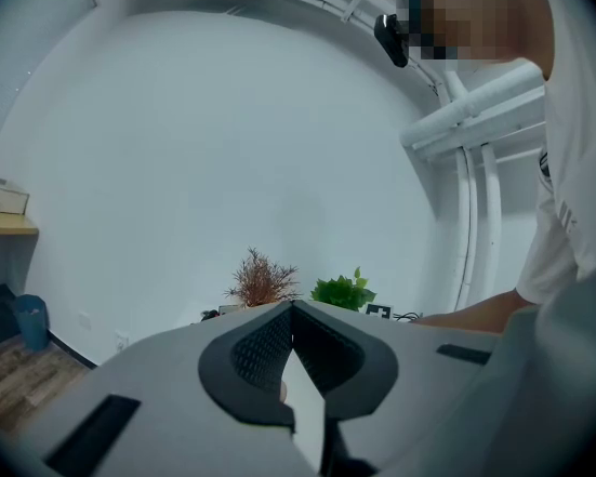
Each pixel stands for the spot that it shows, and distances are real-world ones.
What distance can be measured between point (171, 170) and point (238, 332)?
2.460 feet

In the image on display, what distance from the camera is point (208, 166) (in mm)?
583

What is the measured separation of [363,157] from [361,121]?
10.43 inches

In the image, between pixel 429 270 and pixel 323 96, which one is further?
pixel 429 270

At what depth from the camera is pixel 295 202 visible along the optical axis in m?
0.71

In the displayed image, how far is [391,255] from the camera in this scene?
3.037 ft

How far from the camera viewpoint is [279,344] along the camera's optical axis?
9.3 cm

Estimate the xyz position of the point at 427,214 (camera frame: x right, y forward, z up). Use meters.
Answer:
(1.016, 1.086, 0.168)

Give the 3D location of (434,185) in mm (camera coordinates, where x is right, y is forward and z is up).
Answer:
(1183, 1139, 433)

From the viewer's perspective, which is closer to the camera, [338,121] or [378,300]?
[338,121]

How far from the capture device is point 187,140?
54.6cm

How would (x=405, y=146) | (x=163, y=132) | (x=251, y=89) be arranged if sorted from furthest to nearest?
(x=405, y=146)
(x=251, y=89)
(x=163, y=132)

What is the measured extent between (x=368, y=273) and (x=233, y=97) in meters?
1.15

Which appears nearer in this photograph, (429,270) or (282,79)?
(282,79)

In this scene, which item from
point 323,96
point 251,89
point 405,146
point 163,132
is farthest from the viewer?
point 405,146

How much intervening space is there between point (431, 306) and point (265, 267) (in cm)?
140.7

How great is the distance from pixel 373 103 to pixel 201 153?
1188 mm

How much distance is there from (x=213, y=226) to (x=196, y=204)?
0.374ft

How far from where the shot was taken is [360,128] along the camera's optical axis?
845 millimetres

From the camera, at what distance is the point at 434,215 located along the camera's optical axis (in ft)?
3.70

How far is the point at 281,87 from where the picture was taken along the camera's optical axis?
2.206 ft

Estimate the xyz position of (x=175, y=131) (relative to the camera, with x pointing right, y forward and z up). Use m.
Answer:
(-0.540, 0.523, 0.465)

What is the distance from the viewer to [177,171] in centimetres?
54.3
